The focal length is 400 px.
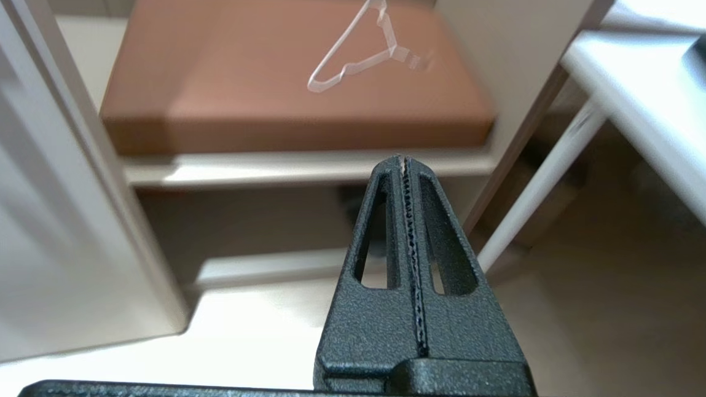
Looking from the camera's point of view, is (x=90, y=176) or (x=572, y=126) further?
(x=572, y=126)

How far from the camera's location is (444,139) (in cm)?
77.5

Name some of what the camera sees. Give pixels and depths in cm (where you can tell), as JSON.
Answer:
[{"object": "brown cushion", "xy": [263, 73], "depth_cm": 71.9}, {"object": "wire hanger", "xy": [361, 46]}]

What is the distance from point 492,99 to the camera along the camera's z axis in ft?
2.543

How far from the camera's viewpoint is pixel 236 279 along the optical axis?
0.987 meters

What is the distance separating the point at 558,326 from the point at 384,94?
0.809 metres

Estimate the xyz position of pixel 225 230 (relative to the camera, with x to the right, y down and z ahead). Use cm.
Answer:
(-33.0, 8.3, 103.3)

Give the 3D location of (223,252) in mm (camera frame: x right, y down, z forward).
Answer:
(-323, 134, 1001)

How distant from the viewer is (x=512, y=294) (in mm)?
1101

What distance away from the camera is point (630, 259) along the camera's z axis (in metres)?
1.223

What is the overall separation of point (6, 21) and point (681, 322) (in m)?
1.557

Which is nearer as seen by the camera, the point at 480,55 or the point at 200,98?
the point at 200,98

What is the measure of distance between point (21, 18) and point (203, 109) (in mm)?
298

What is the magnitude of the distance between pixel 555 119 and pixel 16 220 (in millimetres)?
858

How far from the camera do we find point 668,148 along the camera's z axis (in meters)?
0.419

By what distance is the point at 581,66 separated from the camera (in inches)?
20.98

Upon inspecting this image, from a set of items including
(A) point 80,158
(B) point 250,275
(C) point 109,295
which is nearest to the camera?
(A) point 80,158

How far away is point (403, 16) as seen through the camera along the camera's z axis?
925 millimetres
